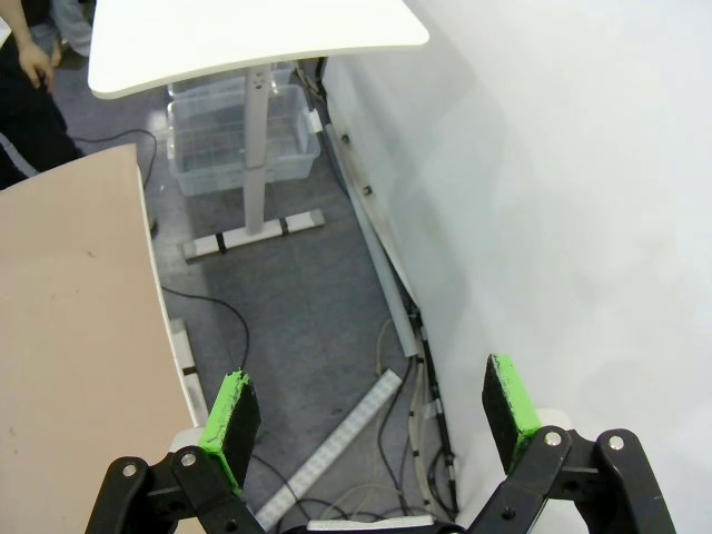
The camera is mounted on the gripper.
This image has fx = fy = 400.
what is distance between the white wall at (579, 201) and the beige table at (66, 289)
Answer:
approx 78.2 centimetres
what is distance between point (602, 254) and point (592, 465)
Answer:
approx 65.4 centimetres
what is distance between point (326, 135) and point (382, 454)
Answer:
approx 121.2 centimetres
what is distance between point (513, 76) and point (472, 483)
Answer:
approx 107.9 centimetres
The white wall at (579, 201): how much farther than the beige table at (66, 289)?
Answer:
27.5 centimetres behind.
